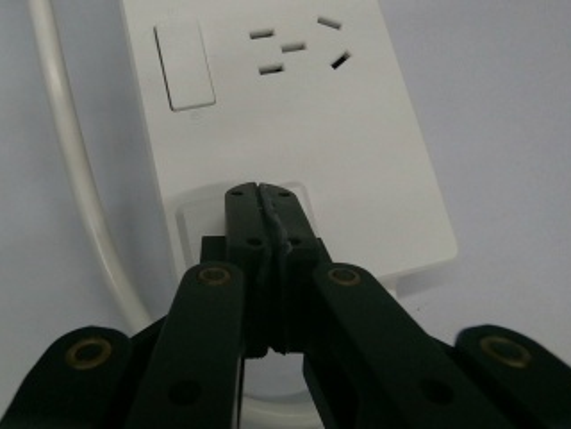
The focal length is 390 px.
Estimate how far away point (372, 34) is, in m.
0.13
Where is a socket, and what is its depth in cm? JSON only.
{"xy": [297, 47], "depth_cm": 12.4}
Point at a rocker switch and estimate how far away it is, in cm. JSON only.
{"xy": [186, 65], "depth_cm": 11.8}
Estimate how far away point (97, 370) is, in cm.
5.5
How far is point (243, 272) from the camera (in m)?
0.08
